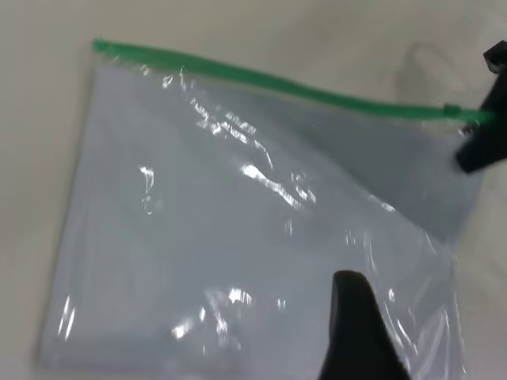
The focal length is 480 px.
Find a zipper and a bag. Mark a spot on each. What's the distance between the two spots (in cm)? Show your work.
Zipper: at (277, 78), depth ≈ 39.9 cm
Bag: at (238, 237), depth ≈ 37.6 cm
Gap in the image plane ≈ 13.3 cm
Depth gap = 39.9 − 37.6 = 2.3 cm
Total distance = √(gap in the image plane² + depth gap²) = √(13.3² + 2.3²) = 13.5 cm
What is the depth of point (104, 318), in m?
0.340
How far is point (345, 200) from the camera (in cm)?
39.6
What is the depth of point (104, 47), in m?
0.385
